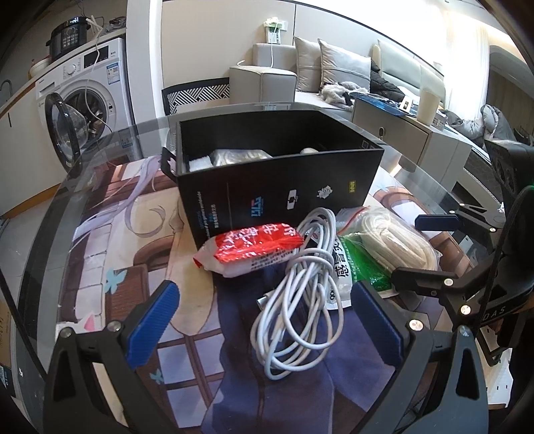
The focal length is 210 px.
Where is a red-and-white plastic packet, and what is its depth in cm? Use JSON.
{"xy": [232, 253], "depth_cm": 9.9}
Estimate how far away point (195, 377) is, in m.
0.095
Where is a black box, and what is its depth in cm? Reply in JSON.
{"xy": [279, 189], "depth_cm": 14.8}
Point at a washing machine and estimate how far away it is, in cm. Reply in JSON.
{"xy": [108, 104], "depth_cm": 70.0}
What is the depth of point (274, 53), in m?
1.153
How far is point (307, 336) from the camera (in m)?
0.109
